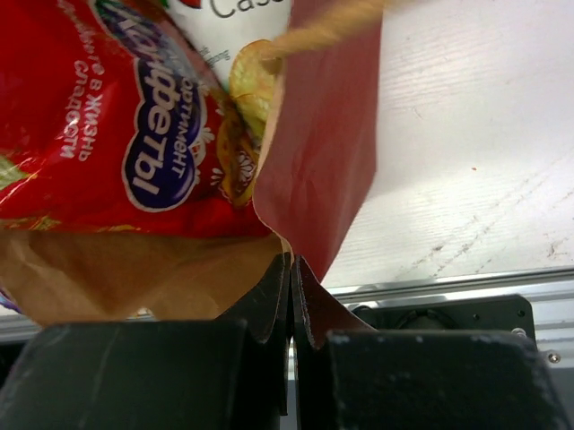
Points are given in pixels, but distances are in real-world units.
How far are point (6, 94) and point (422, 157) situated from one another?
31.0cm

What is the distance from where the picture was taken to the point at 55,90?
160mm

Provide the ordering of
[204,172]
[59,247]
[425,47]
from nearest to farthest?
[59,247], [204,172], [425,47]

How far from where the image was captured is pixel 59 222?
176 mm

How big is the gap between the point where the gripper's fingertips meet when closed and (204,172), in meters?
0.112

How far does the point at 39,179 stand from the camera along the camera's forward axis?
6.25 inches

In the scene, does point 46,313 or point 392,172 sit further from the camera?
point 392,172

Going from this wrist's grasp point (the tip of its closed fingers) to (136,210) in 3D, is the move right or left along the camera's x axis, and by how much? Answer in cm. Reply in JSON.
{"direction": "left", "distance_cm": 8.7}

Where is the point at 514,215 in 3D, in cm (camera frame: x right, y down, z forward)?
(20.7, -0.5, 32.9)

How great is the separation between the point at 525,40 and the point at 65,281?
39.0cm

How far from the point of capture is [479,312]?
0.347 meters

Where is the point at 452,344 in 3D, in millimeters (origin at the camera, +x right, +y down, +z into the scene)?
(15, 12, 33)

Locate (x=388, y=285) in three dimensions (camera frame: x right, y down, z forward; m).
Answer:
(0.099, 0.068, 0.369)

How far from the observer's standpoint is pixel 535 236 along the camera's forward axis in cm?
32.8

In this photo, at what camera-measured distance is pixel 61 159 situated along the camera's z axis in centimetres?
16.3

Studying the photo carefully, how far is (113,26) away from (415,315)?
1.141 ft

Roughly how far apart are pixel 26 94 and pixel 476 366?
19.2cm

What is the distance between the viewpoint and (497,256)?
33.9cm

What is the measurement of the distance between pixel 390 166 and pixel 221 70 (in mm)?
183

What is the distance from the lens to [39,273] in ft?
0.596

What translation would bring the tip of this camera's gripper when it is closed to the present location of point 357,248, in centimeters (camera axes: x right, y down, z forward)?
(6.7, 1.1, 22.0)

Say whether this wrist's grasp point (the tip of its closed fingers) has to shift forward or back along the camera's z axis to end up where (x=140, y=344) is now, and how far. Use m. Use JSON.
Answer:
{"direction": "back", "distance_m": 0.117}

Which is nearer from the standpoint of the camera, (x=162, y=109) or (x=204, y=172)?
(x=162, y=109)

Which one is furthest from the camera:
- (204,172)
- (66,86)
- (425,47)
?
(425,47)

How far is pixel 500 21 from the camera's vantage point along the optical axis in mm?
303

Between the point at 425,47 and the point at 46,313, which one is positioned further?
the point at 425,47

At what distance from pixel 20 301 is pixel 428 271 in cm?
32.9
